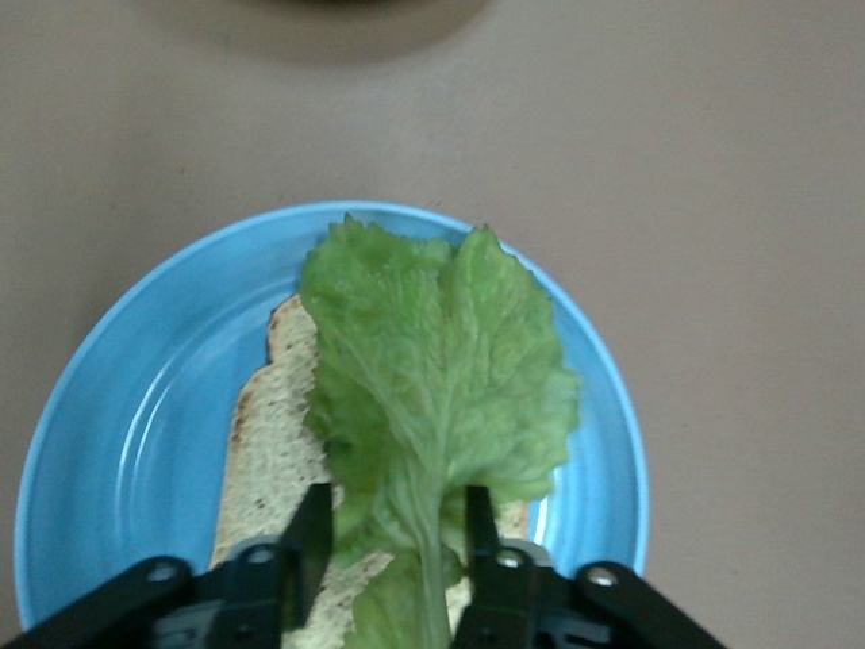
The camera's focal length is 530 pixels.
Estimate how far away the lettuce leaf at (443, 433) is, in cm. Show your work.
True size ≈ 10.2 cm
Opposite edges: (436, 238), (450, 587)
Apparent size = √((450 - 436)² + (587 - 238)²) = 349 px
Distance = focal length × true size / apparent size = 530 × 10.2 / 349 = 15.5 cm
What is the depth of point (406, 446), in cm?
14.0
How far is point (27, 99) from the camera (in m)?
0.195
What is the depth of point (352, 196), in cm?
21.1
